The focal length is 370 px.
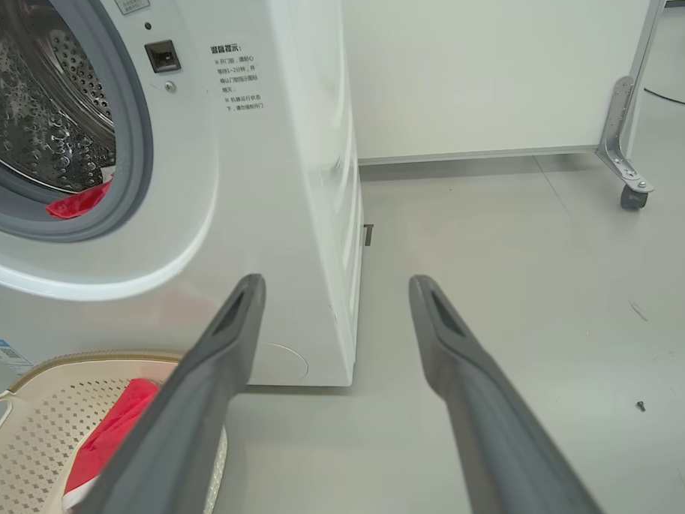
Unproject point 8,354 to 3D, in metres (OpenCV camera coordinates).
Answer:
(-0.471, 0.138, 0.482)

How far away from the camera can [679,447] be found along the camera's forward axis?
0.407m

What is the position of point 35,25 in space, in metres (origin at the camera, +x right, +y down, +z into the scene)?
(-0.438, -0.331, 0.477)

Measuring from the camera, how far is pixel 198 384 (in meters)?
0.066

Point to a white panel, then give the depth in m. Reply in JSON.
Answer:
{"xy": [479, 72], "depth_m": 0.713}

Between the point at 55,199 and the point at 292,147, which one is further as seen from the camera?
the point at 55,199

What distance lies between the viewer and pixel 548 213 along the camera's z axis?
0.745 metres

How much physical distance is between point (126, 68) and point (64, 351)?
40.1 cm

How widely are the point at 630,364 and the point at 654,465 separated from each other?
0.430 ft

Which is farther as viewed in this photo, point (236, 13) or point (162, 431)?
point (236, 13)

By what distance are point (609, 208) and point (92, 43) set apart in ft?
2.785

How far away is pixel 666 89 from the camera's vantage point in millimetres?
1173

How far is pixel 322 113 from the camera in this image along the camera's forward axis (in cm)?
32.9

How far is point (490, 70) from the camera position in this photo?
27.84 inches

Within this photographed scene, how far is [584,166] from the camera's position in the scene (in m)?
0.855

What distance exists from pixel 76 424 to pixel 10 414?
82 mm

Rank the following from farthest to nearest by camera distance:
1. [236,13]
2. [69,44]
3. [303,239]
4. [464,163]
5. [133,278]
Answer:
1. [464,163]
2. [69,44]
3. [133,278]
4. [303,239]
5. [236,13]

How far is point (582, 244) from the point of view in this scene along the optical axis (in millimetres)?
668
